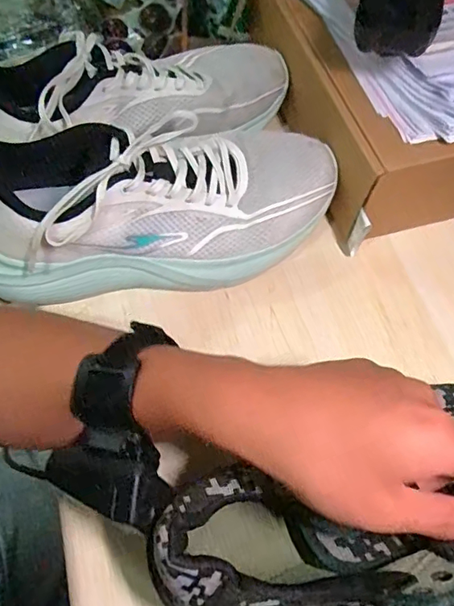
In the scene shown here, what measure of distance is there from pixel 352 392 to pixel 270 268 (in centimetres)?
16.6

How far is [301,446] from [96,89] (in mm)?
276

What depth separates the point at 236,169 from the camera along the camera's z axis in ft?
1.203

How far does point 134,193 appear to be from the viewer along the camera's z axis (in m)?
0.319

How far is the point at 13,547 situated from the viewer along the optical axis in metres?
0.475

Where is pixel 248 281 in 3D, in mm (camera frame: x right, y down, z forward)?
(16, -17, 393)

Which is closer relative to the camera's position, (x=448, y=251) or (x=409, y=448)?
(x=409, y=448)

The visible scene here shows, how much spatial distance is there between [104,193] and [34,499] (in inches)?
13.78

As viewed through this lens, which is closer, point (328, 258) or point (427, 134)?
point (427, 134)

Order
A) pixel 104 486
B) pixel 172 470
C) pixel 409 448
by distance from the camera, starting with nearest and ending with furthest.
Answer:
1. pixel 409 448
2. pixel 104 486
3. pixel 172 470

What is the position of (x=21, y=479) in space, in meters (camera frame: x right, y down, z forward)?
(-0.215, 0.184, 0.504)

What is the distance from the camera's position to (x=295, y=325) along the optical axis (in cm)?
38.8

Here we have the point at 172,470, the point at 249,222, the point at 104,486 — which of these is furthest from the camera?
the point at 249,222

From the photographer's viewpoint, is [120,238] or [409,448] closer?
[409,448]

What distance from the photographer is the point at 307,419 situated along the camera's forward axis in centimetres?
24.0

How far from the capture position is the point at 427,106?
0.355 m

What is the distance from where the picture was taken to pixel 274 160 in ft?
1.234

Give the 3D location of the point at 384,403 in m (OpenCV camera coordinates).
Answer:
(0.072, 0.046, 0.240)

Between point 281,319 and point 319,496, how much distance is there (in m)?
0.171

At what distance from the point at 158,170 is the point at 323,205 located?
0.128 meters

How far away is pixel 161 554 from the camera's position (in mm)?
238

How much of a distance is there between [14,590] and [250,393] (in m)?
0.376

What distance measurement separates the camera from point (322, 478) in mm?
233
